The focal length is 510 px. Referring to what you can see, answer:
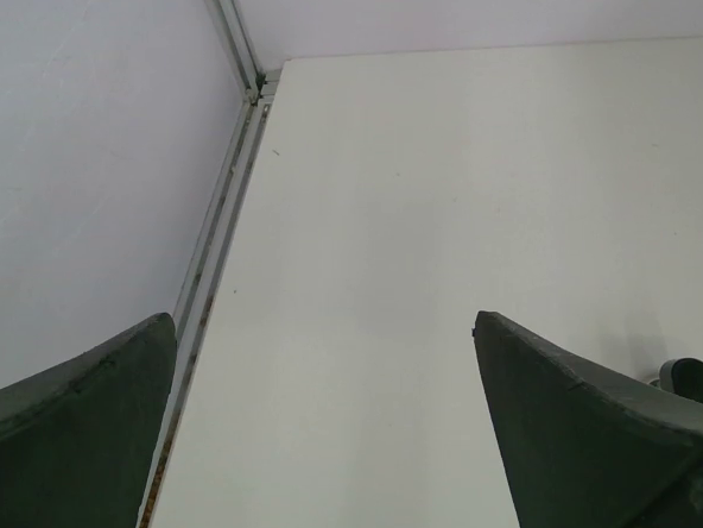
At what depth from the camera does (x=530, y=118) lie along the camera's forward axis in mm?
589

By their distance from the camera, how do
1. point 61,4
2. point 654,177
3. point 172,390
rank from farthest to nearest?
point 654,177 → point 172,390 → point 61,4

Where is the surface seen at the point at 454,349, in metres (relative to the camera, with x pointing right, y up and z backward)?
(0.091, -0.075, -0.459)

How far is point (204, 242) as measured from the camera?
587 millimetres

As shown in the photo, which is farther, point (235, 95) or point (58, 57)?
point (235, 95)

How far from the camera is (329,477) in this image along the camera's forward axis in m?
0.416

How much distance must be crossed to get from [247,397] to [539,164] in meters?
0.383

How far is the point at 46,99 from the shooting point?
0.368 meters

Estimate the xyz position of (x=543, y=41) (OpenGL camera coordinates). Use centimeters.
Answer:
(24.1, 28.0, -65.0)

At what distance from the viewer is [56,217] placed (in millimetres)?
383

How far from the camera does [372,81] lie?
66.1cm

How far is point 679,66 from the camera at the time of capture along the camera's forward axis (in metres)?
0.599

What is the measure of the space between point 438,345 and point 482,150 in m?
0.237

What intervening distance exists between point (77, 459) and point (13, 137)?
0.336 m

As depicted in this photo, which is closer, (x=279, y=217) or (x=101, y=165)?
(x=101, y=165)

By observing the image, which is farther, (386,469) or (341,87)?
(341,87)

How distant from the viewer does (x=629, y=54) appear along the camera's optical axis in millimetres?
621

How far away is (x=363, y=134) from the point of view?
24.12 inches

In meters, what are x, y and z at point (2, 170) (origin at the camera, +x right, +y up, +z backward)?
(-0.235, 0.063, -0.334)

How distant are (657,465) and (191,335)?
19.33 inches

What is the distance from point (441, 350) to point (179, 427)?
244 millimetres

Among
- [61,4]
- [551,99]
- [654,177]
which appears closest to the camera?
[61,4]

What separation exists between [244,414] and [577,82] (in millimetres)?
524
